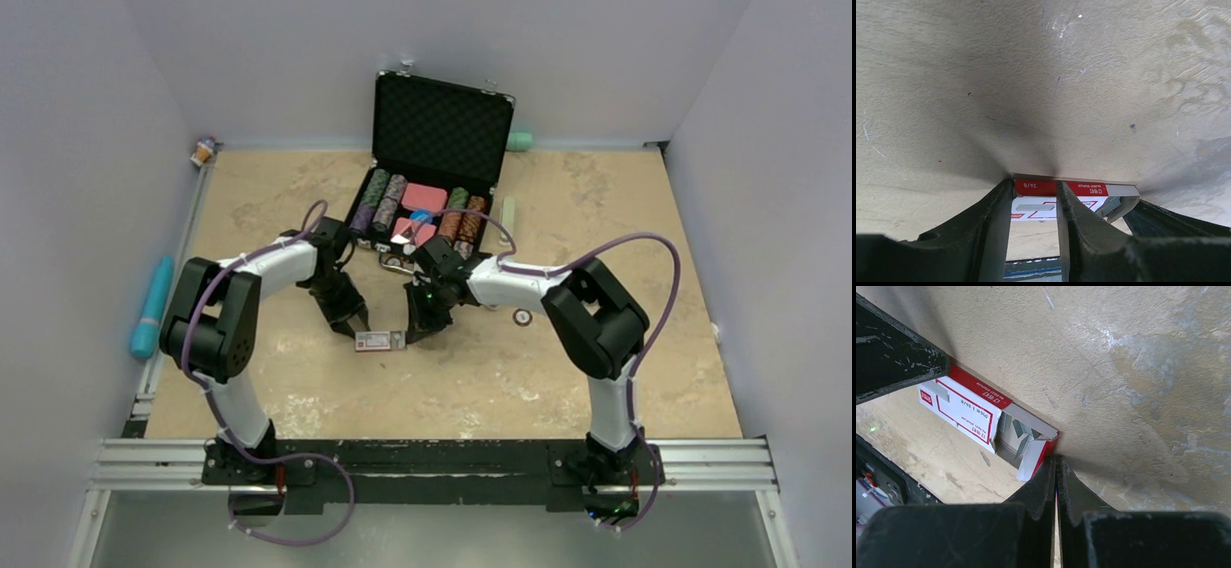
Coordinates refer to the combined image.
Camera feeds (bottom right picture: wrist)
Where along the depth axis is the surface at (973, 314), counting from the camera (m)? Return JSON.

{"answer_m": 0.127}

Find the distance between the box at (964, 412) and the camera. I need it in m. Return JSON.

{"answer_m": 0.157}

Checking: how far is the surface at (1049, 370) from my camera right now (m)? Return JSON.

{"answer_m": 0.121}

Tell me how far into the scene the surface at (1149, 546) sits, measured from the camera. I need it in m. Return JSON.

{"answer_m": 0.029}

How far is the surface at (930, 345) from where the picture was taken (m)? Return JSON.

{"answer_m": 0.133}

please estimate depth for the surface at (1191, 342)
I need it in m. Return JSON.

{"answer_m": 0.082}

In this picture, how far from the camera is the surface at (935, 383) (m)? Return JSON.

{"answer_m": 0.158}

